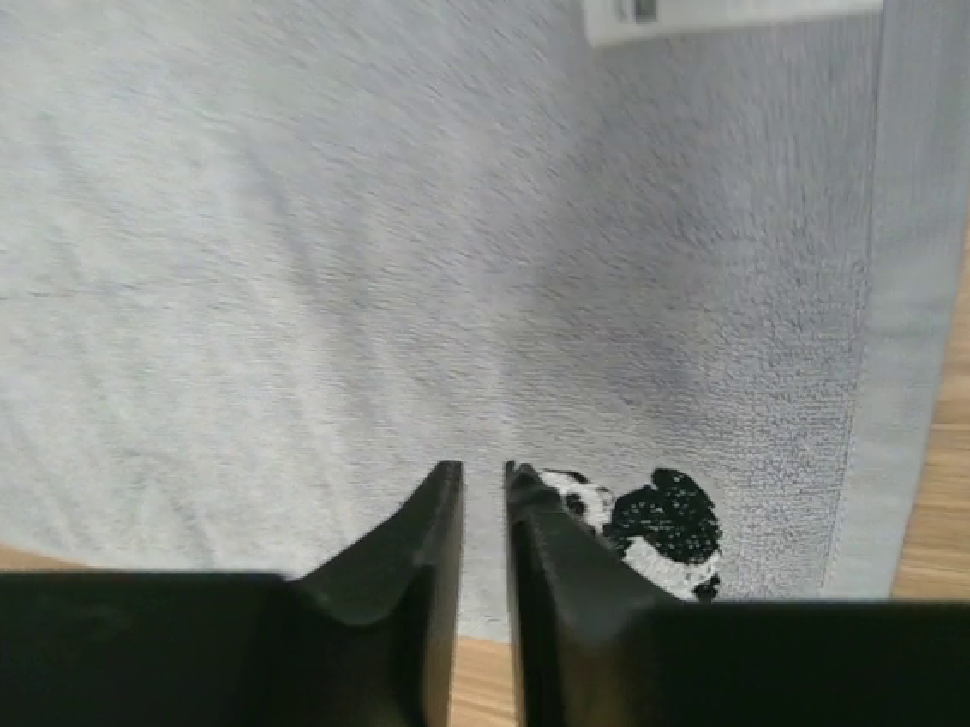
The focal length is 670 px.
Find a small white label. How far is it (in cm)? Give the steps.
Location: (622, 11)
Edge pixels: (585, 13), (856, 13)
Apparent size = 856 − 585 = 271 px
Real size ≈ 4.7 cm
Depth = focal length × real size / apparent size = 670 × 4.7 / 271 = 11.6 cm
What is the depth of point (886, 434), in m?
0.15
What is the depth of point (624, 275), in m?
0.15
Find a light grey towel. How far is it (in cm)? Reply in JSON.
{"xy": [295, 242], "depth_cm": 18.2}
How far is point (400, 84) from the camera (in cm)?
14.9
